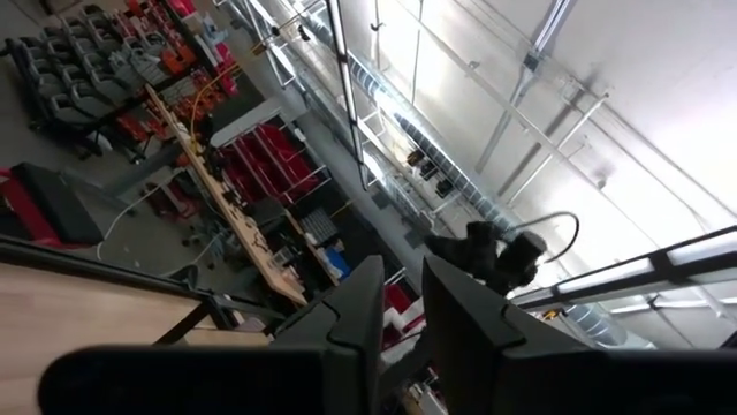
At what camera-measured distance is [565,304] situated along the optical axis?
111.48 inches

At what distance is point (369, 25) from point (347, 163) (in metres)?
1.79

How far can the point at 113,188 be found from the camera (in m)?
2.84

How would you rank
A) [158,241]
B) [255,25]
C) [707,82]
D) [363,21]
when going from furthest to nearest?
[255,25], [363,21], [158,241], [707,82]

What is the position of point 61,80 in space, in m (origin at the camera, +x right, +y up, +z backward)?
(-2.275, 0.962, -2.712)

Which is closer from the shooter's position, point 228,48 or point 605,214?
point 605,214

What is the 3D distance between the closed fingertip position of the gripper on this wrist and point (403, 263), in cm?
479.2

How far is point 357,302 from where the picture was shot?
74 mm

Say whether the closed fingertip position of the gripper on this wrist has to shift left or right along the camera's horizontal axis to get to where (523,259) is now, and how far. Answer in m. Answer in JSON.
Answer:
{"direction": "right", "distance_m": 0.274}

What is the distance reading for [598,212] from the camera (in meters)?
2.97

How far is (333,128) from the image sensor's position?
527.0 cm

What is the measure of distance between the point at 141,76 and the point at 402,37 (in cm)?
239.4

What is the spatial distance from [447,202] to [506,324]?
479.1 centimetres

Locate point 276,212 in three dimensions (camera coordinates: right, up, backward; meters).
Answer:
(-0.948, -0.017, -3.758)

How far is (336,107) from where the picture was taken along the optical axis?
5.10m

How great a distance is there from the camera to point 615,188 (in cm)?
269.8

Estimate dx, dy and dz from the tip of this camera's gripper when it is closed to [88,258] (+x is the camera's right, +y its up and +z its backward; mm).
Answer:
(-382, -44, -376)

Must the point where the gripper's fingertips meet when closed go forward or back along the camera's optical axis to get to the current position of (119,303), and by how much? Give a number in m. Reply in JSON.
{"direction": "forward", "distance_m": 0.400}

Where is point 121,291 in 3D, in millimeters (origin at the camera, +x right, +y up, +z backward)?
(-361, -116, -534)

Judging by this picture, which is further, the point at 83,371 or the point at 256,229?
the point at 256,229

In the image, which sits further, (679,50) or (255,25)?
(255,25)

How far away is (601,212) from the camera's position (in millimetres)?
2944

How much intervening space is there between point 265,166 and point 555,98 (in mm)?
3470

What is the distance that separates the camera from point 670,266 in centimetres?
168.5

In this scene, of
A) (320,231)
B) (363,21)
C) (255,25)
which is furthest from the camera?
(255,25)

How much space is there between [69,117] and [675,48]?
3839 mm

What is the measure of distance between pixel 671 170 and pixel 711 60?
27.47 inches
